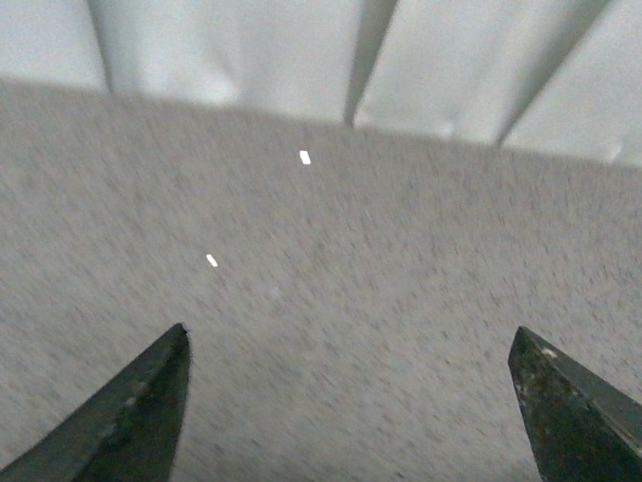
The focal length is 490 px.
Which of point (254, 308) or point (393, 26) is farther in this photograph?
point (393, 26)

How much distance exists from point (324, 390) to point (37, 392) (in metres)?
0.15

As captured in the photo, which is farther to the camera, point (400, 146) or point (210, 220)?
point (400, 146)

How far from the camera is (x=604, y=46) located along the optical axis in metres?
0.32

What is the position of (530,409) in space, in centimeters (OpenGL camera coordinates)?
(4.0, -3.2, -9.2)

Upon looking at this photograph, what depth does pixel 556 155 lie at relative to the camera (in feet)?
1.36

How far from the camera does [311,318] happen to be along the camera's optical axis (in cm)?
28.6

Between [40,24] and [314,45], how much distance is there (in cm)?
19.4

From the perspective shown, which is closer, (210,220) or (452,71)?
(210,220)

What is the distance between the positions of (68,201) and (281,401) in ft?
0.60

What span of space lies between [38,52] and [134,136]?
10.5 centimetres

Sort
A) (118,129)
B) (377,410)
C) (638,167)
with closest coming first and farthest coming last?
(377,410), (118,129), (638,167)

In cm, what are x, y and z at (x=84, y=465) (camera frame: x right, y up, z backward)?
(-3.1, -2.9, -6.1)

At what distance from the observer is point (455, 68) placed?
0.35 meters

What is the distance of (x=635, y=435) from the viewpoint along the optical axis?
70 millimetres

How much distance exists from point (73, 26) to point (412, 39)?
23.4cm

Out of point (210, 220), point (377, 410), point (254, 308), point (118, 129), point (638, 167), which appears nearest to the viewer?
point (377, 410)

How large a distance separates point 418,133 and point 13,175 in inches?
11.68

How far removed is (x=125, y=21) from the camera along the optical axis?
33.9 cm

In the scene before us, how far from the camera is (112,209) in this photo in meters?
0.30

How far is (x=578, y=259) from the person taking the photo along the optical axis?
1.159ft

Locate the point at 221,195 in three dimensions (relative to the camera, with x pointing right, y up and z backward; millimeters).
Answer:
(-67, 31, -326)

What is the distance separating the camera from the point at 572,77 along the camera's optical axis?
1.133 ft
